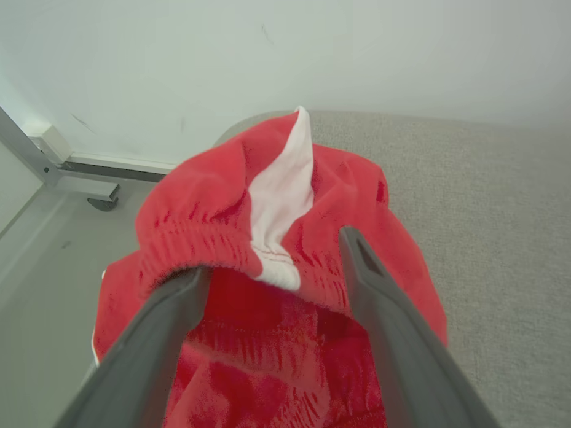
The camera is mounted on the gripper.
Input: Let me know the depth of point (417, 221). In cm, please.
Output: 24.6cm.
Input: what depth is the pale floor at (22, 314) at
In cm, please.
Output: 60.3cm.
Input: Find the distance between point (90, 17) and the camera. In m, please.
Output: 0.475m.
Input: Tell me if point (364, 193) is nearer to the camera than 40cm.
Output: Yes.
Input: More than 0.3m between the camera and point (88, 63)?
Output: Yes.
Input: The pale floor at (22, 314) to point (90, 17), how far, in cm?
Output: 60.6cm.
